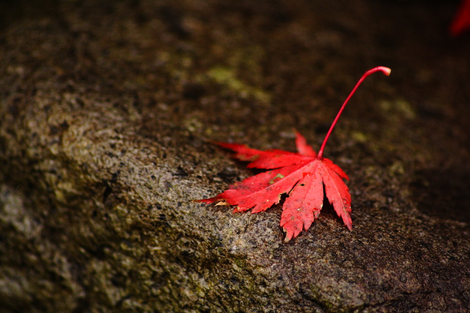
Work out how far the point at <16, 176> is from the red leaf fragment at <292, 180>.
About 12.7 centimetres.
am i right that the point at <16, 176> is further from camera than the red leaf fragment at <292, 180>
yes
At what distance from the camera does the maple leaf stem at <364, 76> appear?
It's 17.0 centimetres away.
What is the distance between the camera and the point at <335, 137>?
22.7 centimetres.
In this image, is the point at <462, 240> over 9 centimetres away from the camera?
yes
